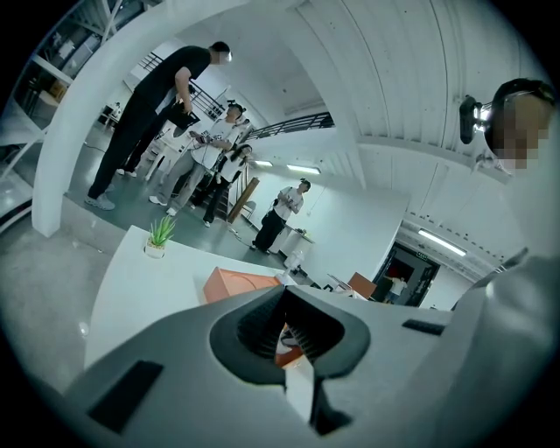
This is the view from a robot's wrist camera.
From where the picture was taken, the box at [234, 284] is about 1.0 ft away.
From where the picture was taken, point [270, 256] is about 8.9 ft away.
From where the picture was taken, point [342, 269] is about 7.7 ft away.
From where the picture was taken, point [185, 283] is about 0.9 ft away.
From where the picture was taken, point [332, 111] is about 4.6 ft away.
From where the picture was taken, point [218, 124] is about 4.6 ft away.
